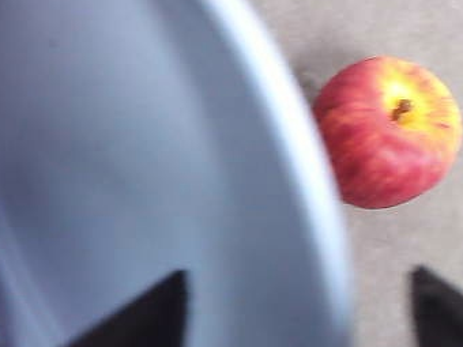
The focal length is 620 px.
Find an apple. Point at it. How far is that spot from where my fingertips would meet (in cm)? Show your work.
Where the fingertips would meet: pixel (303, 311), depth: about 12.3 cm
Apple: pixel (387, 114), depth: about 28.4 cm
Ahead = object depth - fingertip depth = 28.4 - 12.3 = 16.1 cm
Right of the fingertips: about 4.0 cm
Down from the fingertips: about -5.2 cm
Straight-line distance = sqrt(ahead^2 + right^2 + down^2) = sqrt(16.1^2 + 4.0^2 + (-5.2)^2) = 17.4 cm
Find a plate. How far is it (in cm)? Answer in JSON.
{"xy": [100, 114], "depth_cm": 17.8}
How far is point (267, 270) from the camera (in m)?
0.14
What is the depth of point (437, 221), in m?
0.35
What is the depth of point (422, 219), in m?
0.35
